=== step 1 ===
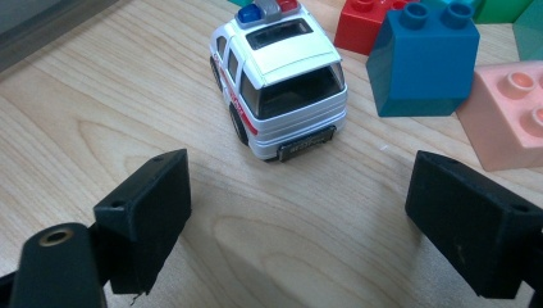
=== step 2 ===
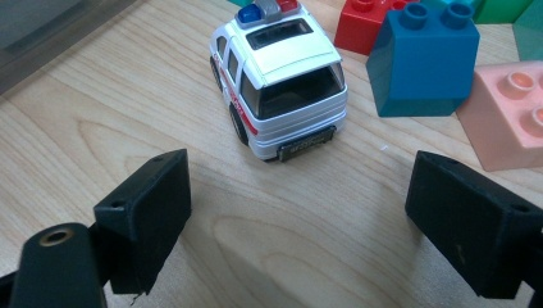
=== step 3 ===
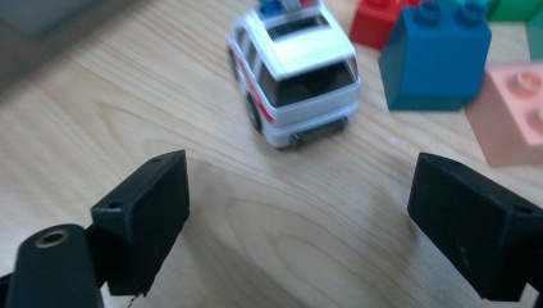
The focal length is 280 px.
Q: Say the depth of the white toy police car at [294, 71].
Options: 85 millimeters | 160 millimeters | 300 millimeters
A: 85 millimeters
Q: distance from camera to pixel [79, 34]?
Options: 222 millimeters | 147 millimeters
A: 147 millimeters
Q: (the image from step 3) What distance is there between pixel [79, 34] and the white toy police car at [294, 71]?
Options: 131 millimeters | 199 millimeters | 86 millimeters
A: 131 millimeters
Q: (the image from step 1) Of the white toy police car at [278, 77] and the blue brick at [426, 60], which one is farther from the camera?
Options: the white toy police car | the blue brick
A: the blue brick
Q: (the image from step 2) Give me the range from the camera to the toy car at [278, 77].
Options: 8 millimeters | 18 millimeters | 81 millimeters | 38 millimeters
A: 81 millimeters
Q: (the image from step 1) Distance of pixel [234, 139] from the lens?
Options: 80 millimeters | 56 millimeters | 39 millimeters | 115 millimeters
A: 115 millimeters
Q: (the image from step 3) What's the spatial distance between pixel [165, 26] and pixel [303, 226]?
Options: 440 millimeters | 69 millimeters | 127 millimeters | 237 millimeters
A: 127 millimeters
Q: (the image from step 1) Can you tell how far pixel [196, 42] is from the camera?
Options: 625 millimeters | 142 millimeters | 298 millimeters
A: 142 millimeters
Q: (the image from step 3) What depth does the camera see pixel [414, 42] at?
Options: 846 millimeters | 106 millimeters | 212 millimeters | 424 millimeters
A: 106 millimeters
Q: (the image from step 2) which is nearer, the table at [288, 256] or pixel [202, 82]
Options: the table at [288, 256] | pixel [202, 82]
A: the table at [288, 256]
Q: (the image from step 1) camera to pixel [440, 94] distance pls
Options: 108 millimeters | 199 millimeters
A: 108 millimeters
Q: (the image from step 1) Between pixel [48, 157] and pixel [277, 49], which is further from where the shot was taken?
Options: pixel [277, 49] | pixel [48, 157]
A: pixel [48, 157]
